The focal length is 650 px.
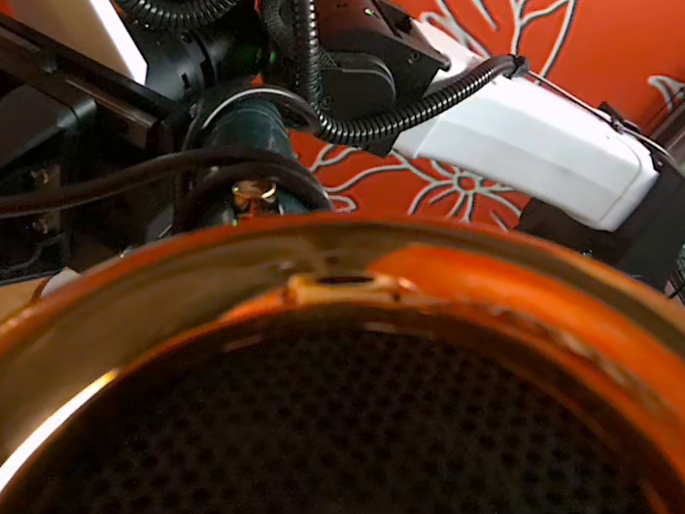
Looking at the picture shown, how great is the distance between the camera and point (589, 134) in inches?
14.58

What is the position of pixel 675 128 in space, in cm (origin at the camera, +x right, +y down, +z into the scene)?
(38.9, -14.3, 74.5)

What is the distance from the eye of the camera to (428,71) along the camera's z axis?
11.90 inches

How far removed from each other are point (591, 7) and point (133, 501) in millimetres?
727

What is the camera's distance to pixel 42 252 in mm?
210

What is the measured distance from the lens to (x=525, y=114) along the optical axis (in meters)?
0.343

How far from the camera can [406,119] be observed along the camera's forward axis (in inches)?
11.79

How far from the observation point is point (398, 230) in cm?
8.6

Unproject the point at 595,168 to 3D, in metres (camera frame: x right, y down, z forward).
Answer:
(0.152, -0.052, 0.389)

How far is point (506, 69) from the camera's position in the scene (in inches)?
12.01

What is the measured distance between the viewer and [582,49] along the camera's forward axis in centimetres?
70.3

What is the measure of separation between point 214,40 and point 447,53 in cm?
12.3

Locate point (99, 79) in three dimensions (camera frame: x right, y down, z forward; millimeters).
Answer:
(-79, -55, 209)

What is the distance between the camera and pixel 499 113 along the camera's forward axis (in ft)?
1.094

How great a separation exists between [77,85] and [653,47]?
68.2cm
